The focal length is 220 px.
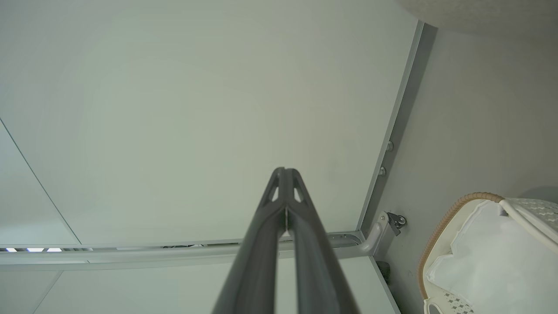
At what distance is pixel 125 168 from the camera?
0.669 meters

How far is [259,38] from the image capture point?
53.4 centimetres

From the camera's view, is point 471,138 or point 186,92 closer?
point 471,138

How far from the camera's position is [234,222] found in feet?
2.737

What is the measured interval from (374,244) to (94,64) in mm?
1017

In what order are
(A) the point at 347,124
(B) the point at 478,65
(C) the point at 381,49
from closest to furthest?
(B) the point at 478,65
(C) the point at 381,49
(A) the point at 347,124

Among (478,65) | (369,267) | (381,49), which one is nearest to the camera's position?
(478,65)

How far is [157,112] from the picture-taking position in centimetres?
59.7

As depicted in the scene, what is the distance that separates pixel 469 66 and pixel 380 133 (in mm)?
280

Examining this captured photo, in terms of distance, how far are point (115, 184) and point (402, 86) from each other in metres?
0.959

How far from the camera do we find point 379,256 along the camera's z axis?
0.886 meters

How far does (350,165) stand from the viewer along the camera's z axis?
29.55 inches

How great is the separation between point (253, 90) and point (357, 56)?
297 mm

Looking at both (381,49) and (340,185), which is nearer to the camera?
(381,49)

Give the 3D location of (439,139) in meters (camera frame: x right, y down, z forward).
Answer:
(0.441, -0.046, 0.573)

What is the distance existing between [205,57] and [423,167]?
0.694 metres

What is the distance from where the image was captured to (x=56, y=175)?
25.57 inches

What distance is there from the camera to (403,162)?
727 millimetres

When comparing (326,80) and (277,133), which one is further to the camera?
(277,133)

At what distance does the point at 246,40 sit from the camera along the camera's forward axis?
0.534 m

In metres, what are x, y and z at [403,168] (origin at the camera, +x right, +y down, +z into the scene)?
(0.429, 0.042, 0.728)

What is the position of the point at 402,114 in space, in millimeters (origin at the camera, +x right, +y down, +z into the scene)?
(424, -143, 726)

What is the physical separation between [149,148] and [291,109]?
448mm
